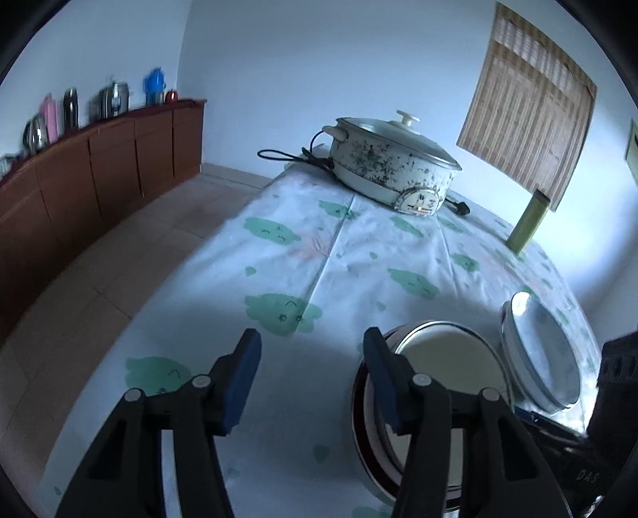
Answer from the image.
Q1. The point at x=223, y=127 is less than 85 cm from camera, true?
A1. No

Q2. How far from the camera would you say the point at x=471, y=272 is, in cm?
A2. 33.5 cm

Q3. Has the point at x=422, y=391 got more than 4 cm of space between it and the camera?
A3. Yes

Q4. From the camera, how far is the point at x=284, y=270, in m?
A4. 0.248 m

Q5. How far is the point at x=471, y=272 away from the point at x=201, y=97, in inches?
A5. 97.2 in

